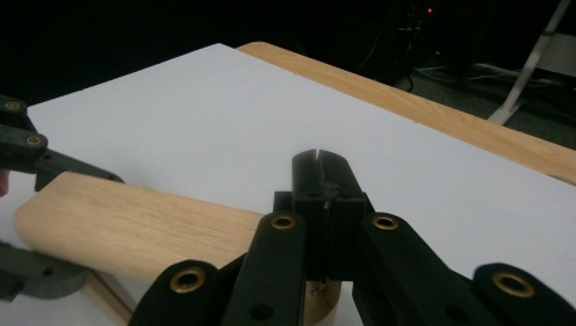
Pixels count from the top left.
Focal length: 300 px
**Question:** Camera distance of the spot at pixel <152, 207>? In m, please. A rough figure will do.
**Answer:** 0.10

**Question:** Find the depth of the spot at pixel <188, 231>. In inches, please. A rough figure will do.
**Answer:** 4

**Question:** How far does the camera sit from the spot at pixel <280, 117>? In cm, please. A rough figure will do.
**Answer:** 37

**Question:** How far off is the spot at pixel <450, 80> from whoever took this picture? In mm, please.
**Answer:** 1715

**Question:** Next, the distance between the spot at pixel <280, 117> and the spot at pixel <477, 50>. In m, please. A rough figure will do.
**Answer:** 1.42

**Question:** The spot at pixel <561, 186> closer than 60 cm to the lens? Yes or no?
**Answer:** yes

